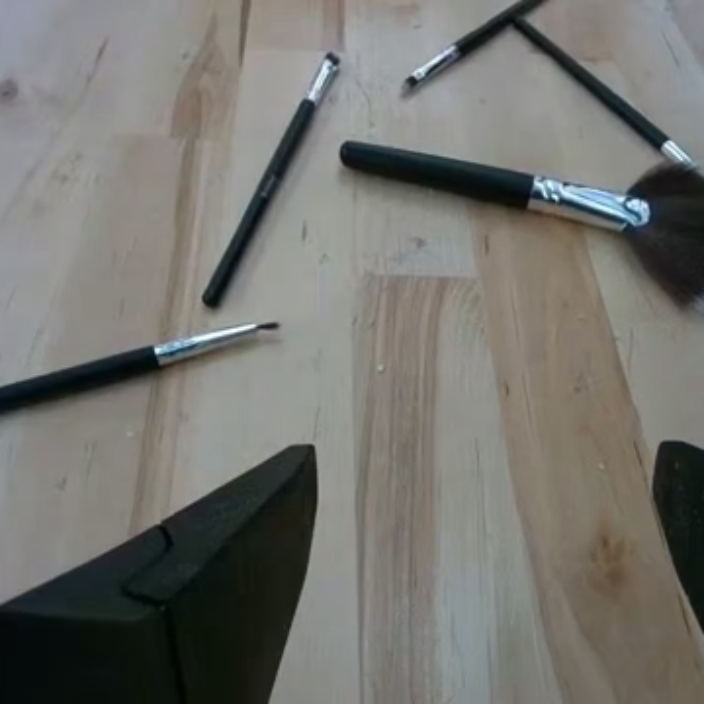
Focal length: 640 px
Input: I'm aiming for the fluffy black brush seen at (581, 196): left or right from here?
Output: right
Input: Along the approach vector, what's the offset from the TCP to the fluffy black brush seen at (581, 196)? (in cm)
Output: 13.7 cm
